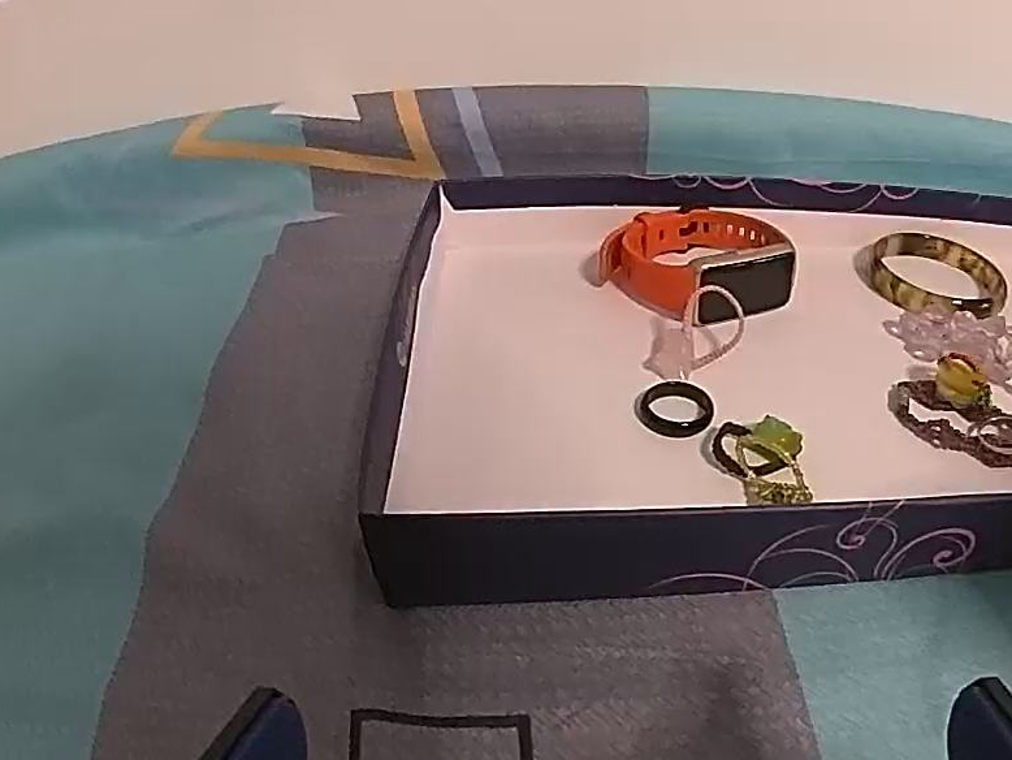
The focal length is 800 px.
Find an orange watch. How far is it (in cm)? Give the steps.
Location: (759, 262)
Opposite edges: (596, 266), (795, 258)
Apparent size = sqrt((795 - 596)^2 + (266 - 258)^2) = 199 px
Actual size: about 7.3 cm
Depth = focal length * actual size / apparent size = 800 * 7.3 / 199 = 29.3 cm
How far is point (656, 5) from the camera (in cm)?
34.4
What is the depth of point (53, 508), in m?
0.201
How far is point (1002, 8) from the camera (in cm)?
34.6
